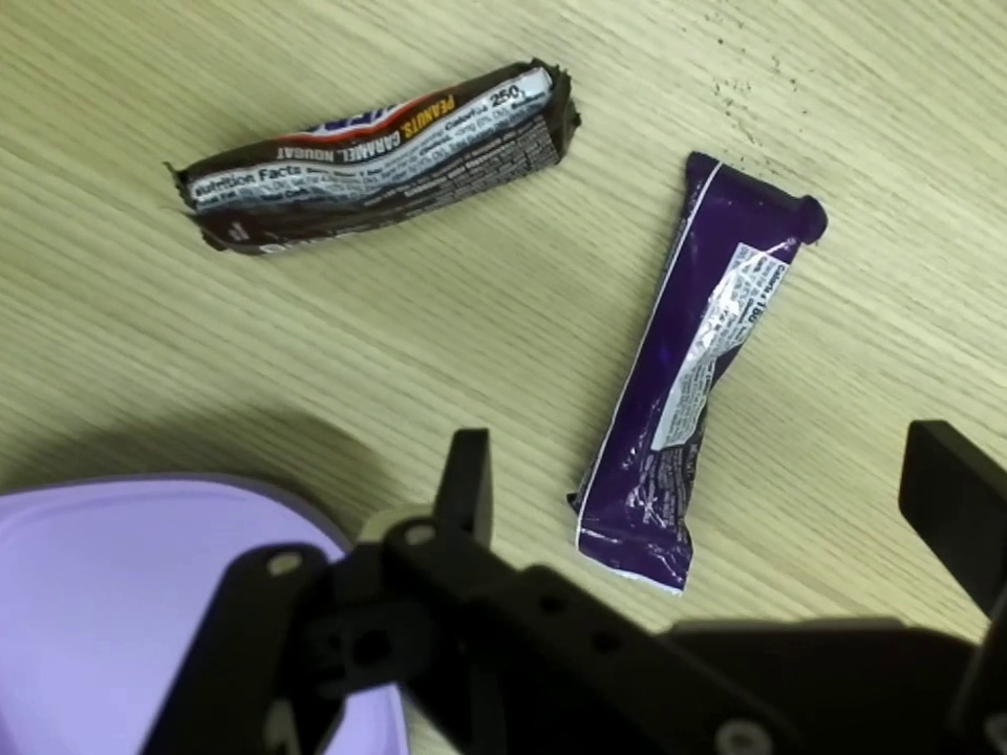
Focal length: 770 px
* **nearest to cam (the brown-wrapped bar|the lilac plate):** the brown-wrapped bar
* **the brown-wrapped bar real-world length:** 0.121 m
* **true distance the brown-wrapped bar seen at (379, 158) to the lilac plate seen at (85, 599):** 0.211 m
